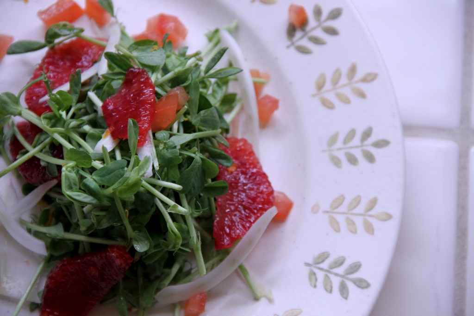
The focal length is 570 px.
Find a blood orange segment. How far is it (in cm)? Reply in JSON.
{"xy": [240, 194], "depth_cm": 24.4}
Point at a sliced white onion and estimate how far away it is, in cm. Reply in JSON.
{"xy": [246, 92], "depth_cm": 26.1}
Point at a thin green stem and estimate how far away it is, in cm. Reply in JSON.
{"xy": [193, 237], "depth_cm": 22.4}
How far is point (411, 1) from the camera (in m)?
0.295
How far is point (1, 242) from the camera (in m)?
0.242
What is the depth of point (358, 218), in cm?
24.5
